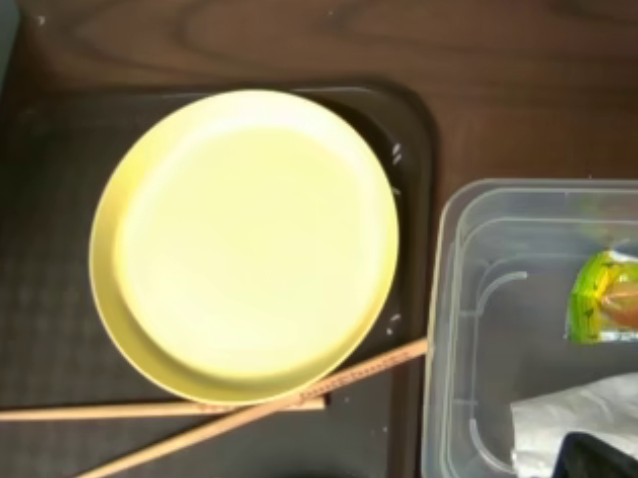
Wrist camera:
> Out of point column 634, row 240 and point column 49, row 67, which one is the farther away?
point column 49, row 67
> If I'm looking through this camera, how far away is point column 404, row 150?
approximately 38.7 cm
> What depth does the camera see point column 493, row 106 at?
approximately 38.4 cm
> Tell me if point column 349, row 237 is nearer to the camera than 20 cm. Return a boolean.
false
